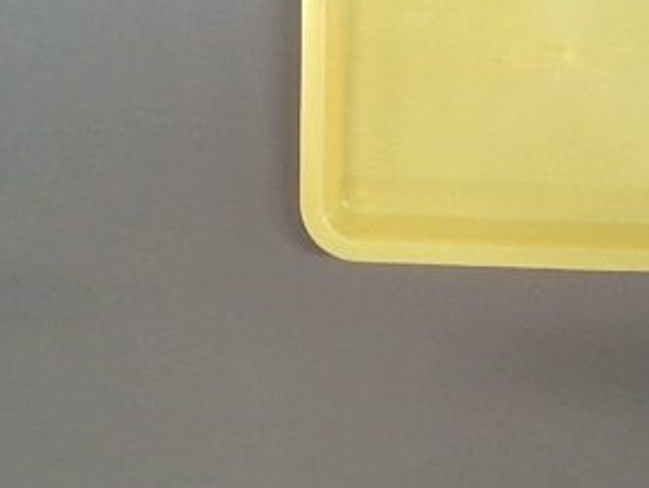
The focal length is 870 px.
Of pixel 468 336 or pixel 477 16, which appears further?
pixel 468 336

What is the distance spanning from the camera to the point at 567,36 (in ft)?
1.744

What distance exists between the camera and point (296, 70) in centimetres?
55.4

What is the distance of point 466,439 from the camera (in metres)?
0.606

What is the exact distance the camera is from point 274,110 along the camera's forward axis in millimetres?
562

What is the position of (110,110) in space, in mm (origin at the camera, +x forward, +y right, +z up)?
(572, -136, 87)

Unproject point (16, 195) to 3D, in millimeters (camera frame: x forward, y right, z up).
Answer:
(593, -201, 33)

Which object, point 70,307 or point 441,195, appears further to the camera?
point 70,307

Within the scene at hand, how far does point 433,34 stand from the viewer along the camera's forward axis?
1.769ft

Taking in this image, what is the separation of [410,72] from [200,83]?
5.31 inches

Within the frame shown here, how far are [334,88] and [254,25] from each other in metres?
0.065

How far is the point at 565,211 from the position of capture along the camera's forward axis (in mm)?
560

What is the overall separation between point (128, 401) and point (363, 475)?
17.2 centimetres

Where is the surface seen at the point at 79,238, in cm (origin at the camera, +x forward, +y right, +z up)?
(59.6, -16.2, 0.4)

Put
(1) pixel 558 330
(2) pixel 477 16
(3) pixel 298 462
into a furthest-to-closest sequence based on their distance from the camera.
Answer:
(3) pixel 298 462
(1) pixel 558 330
(2) pixel 477 16

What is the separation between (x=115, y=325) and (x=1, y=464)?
138 mm

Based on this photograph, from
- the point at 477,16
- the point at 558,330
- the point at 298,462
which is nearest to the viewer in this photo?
the point at 477,16

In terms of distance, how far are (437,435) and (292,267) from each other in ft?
0.514

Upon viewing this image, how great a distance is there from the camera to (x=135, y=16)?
1.822 ft

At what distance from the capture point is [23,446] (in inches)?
25.16

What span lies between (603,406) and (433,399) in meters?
0.118

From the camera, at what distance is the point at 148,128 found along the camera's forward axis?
573 mm

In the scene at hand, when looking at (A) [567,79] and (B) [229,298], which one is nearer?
(A) [567,79]
